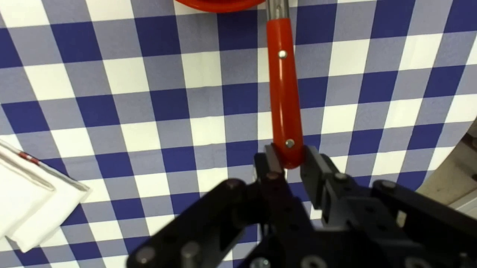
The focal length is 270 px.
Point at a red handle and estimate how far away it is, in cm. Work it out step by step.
Pixel: (284, 88)
Endpoints: (279, 18), (289, 168)
Apparent size = √((289 - 279)² + (168 - 18)²) = 150 px
True size ≈ 8.9 cm
Depth = focal length · true size / apparent size = 270 · 8.9 / 150 = 16.0 cm
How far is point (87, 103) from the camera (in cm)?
32.7
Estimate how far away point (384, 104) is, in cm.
35.6
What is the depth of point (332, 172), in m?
0.135
